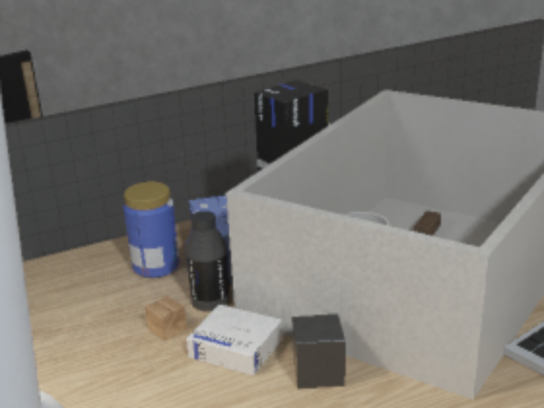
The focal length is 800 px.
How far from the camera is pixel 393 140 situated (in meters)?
1.221

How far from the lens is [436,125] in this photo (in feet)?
3.849

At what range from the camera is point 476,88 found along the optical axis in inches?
68.79

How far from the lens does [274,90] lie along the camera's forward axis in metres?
1.114

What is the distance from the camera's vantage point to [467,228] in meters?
1.165

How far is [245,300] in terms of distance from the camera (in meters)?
0.963

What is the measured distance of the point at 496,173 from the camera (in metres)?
1.152

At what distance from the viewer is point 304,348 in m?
0.833

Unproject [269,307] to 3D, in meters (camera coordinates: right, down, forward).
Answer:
(-0.004, 0.123, 0.946)

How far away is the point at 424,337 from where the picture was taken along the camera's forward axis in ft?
2.747
